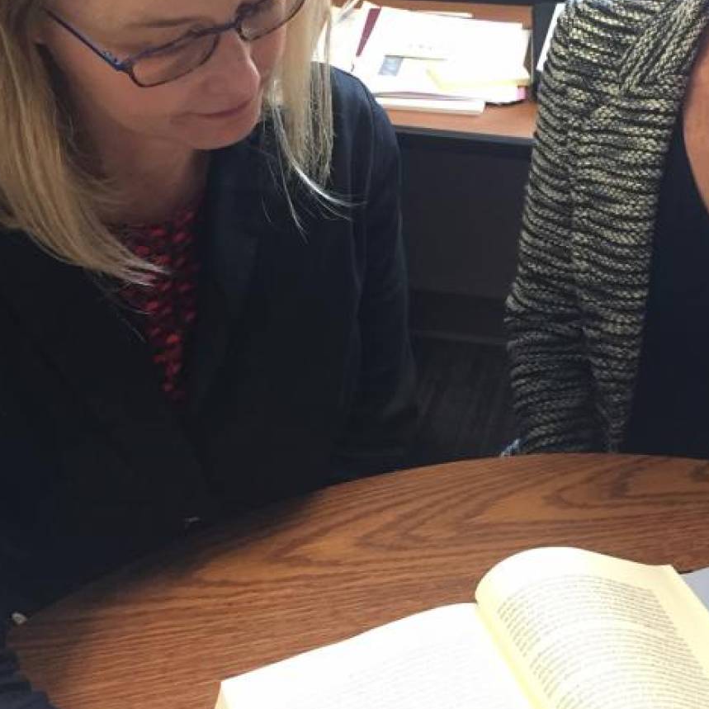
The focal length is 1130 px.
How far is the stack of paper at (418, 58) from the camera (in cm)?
175.9
